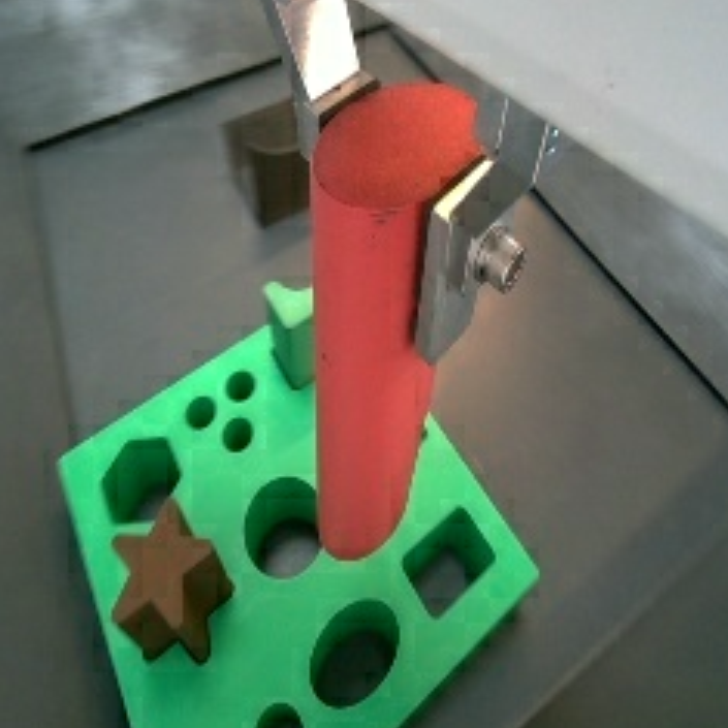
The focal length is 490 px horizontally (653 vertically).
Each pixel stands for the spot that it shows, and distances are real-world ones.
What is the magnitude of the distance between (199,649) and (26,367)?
0.834ft

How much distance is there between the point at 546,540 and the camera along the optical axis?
0.359 m

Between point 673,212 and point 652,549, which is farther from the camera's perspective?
point 673,212

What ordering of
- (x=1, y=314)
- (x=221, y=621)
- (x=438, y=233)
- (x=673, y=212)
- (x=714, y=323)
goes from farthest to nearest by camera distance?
(x=673, y=212) → (x=714, y=323) → (x=1, y=314) → (x=221, y=621) → (x=438, y=233)

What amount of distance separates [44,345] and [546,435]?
43.4cm

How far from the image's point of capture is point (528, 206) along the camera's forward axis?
538 millimetres

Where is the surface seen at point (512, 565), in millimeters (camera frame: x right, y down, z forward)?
(92, 94, 299)

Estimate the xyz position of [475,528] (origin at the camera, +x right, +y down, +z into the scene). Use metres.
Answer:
(0.072, 0.080, 0.314)

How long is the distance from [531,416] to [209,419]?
263mm

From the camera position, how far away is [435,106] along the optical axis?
0.477 feet

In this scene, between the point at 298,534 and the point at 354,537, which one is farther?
the point at 298,534

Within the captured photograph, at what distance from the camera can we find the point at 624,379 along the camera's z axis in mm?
429

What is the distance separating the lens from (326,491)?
201mm

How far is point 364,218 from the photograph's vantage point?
12.3 centimetres

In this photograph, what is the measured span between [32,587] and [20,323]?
19.2cm

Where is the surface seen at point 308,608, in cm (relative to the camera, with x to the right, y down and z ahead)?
(-3.3, 10.9, 28.4)

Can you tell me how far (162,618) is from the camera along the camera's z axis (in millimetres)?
250

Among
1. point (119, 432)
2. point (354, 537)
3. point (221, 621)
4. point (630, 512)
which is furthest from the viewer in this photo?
point (630, 512)

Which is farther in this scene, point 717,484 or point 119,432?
point 717,484

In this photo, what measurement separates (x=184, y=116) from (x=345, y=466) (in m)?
0.544

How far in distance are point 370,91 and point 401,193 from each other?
0.129 ft

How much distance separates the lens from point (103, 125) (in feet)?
1.951

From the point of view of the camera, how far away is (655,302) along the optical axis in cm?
45.7
